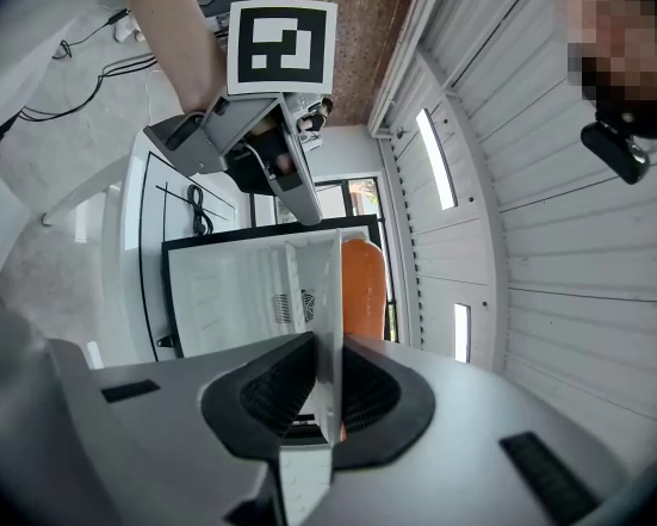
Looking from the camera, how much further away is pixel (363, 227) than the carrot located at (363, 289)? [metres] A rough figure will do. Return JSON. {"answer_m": 0.20}
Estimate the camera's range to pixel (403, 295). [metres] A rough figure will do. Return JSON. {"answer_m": 3.39}
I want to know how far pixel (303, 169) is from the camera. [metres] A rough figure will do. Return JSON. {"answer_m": 0.15}
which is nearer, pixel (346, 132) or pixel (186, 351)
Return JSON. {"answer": "pixel (186, 351)"}
